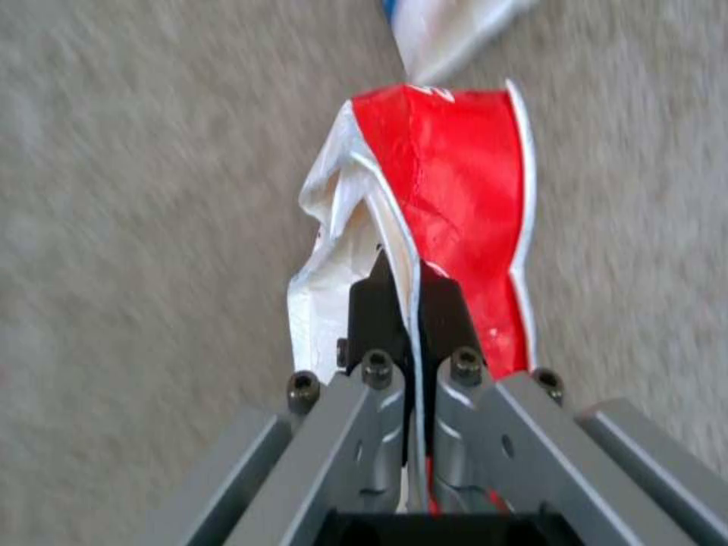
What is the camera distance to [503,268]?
0.148m

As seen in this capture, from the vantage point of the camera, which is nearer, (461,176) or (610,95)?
(461,176)

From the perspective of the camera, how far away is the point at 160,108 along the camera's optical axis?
0.548 ft

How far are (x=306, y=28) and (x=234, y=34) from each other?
3.4 centimetres

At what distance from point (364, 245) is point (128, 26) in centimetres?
13.5

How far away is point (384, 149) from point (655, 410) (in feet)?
0.488

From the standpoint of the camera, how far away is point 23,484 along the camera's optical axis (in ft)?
0.481

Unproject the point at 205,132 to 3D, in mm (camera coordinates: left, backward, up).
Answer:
(71, -167, 47)

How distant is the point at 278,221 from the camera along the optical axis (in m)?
0.164

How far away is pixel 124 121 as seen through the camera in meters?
0.165

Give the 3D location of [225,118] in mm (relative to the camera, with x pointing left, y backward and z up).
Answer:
(63, -168, 52)

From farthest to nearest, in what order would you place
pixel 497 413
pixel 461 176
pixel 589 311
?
pixel 589 311 → pixel 461 176 → pixel 497 413

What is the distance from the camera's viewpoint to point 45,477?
0.147 meters

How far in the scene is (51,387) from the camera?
152 mm

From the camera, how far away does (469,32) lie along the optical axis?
0.171 meters

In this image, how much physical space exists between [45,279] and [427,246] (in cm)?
16.1
